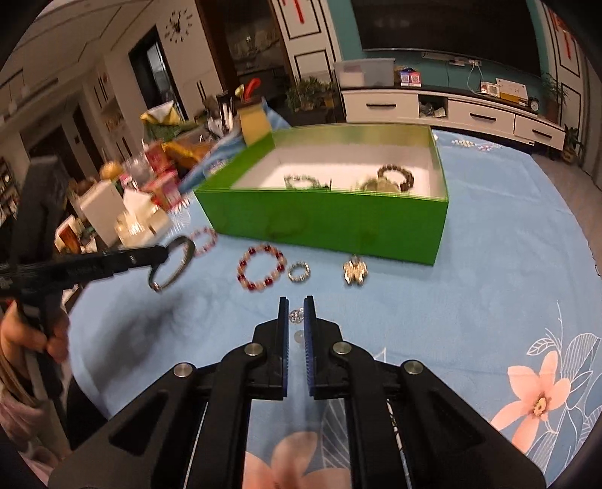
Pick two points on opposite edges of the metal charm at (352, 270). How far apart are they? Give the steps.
Real size ≈ 2.1 cm
Edges: (343, 272), (367, 269)
Size in the image = √((367 - 343)² + (272 - 269)²) = 24 px
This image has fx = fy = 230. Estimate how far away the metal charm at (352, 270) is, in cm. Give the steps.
Distance from the camera = focal length × real size / size in the image = 230 × 2.1 / 24 = 20.1 cm
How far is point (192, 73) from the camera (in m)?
2.075
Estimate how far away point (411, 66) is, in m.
1.324
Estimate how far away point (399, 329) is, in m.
0.160
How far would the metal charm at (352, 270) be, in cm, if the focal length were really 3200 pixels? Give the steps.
Distance from the camera = focal length × real size / size in the image = 3200 × 2.1 / 24 = 280.0 cm
